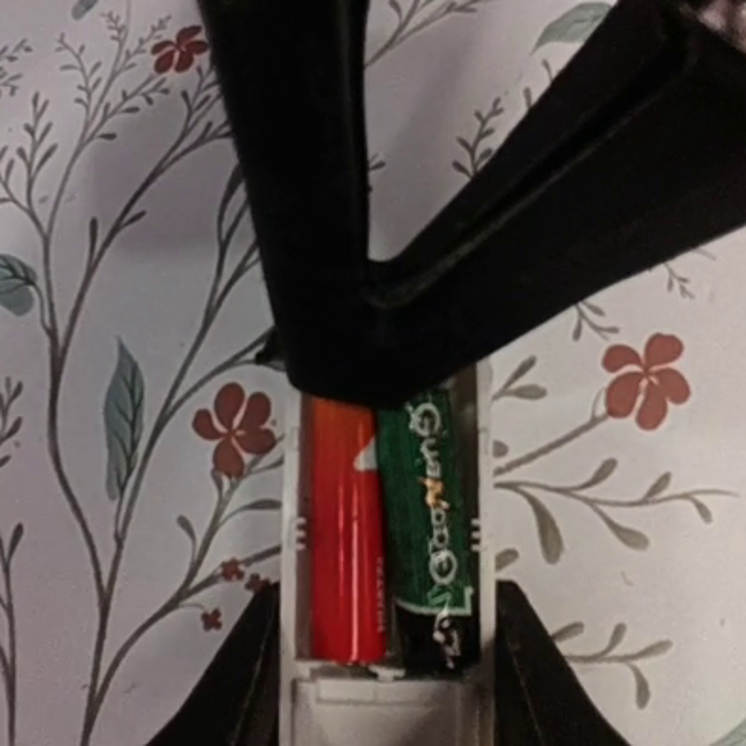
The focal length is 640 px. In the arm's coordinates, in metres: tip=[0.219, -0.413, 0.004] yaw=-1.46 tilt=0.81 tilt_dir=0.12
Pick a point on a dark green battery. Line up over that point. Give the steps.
Dark green battery: pixel (434, 590)
Going straight down, the gripper lands at: (387, 607)
Offset right in the image ≈ 0.007 m
Offset up in the image ≈ 0.005 m
Image right, in the arm's axes = (cos(yaw), sin(yaw)) = (cos(-1.46), sin(-1.46)) = (0.111, -0.994)
Image up, in the arm's axes = (-sin(yaw), cos(yaw)) = (0.994, 0.111)
Move = offset right · image right + offset up · image up = 0.007 · (0.111, -0.994) + 0.005 · (0.994, 0.111) = (0.006, -0.006) m
Target = tip + move = (0.219, -0.413) + (0.006, -0.006) = (0.225, -0.419) m
Length of the move = √(0.006² + (-0.006)²) = 0.008 m
Already lined up (within 0.02 m)? 0.008 < 0.02, so yes
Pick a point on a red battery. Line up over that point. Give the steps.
Red battery: pixel (341, 453)
Going straight down, the gripper lands at: (387, 607)
Offset right in the image ≈ -0.005 m
Offset up in the image ≈ 0.024 m
Image right, in the arm's axes = (cos(yaw), sin(yaw)) = (cos(-1.46), sin(-1.46)) = (0.111, -0.994)
Image up, in the arm's axes = (-sin(yaw), cos(yaw)) = (0.994, 0.111)
Move = offset right · image right + offset up · image up = -0.005 · (0.111, -0.994) + 0.024 · (0.994, 0.111) = (0.023, 0.008) m
Target = tip + move = (0.219, -0.413) + (0.023, 0.008) = (0.242, -0.405) m
Length of the move = √(0.023² + 0.008²) = 0.024 m
Already lined up (within 0.02 m)? 0.024 ≥ 0.02, so no
